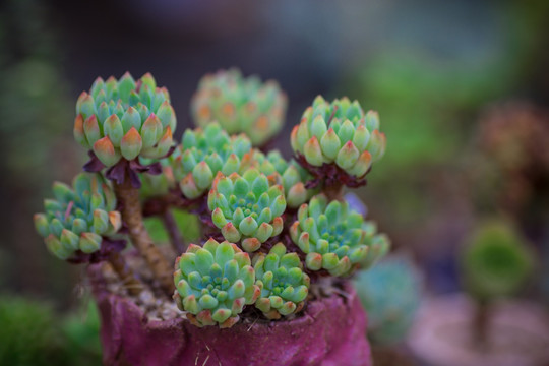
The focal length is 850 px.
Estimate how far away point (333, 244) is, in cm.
30.0
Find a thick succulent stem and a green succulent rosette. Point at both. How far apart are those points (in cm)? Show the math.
Thick succulent stem: at (142, 234), depth ≈ 32.2 cm
Green succulent rosette: at (125, 119), depth ≈ 28.8 cm
Gap across the image ≈ 4.1 cm
Depth gap = 32.2 - 28.8 = 3.4 cm
Distance = sqrt(gap across the image^2 + depth gap^2) = sqrt(4.1^2 + 3.4^2) = 5.3 cm
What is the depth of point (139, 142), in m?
0.288
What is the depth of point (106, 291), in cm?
32.4
